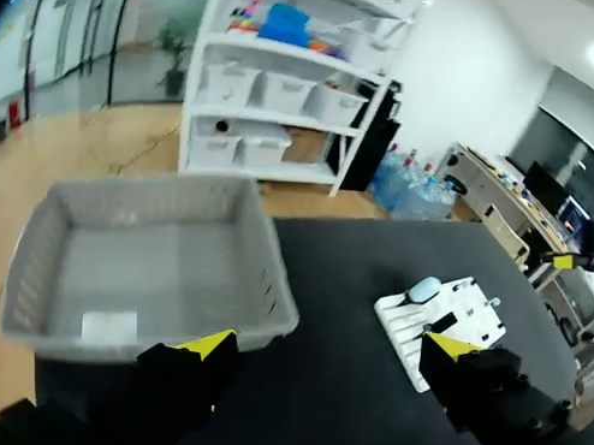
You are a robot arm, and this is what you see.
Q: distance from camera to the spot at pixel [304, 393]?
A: 23cm.
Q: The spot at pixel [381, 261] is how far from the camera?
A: 43cm.
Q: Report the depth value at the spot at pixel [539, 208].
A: 176cm.
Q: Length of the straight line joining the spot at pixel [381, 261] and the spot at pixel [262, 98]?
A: 130cm.
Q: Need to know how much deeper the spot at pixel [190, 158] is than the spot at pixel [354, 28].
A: 43cm.
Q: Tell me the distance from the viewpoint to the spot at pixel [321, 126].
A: 155cm.
